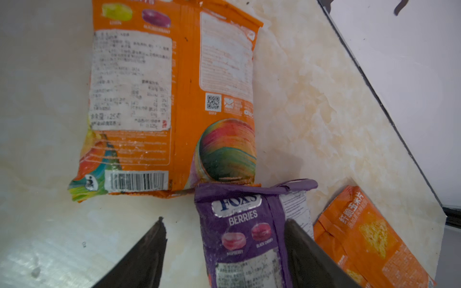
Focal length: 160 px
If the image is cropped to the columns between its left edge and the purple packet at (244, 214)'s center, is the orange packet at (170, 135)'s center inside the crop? yes
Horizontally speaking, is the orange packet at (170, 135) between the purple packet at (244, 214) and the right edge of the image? no
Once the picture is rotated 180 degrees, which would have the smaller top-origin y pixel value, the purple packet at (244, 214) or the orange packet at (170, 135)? the purple packet
